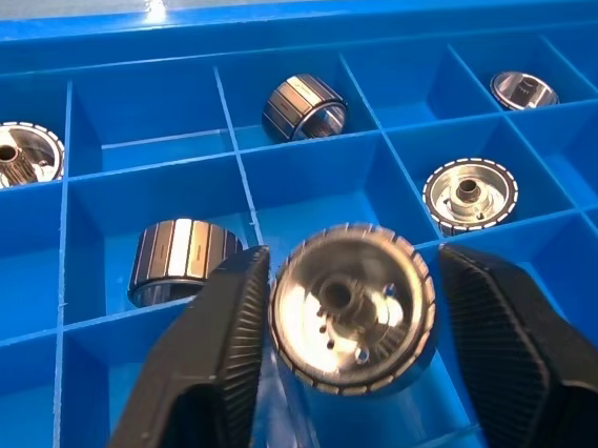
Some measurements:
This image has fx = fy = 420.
Prompt: Planning a pinch grasp on the roller at (353, 309): how wide is it, in cm?
Response: 3.7 cm

Prompt: please estimate depth for the roller at (353, 309)
[cm]
Response: 9.6 cm

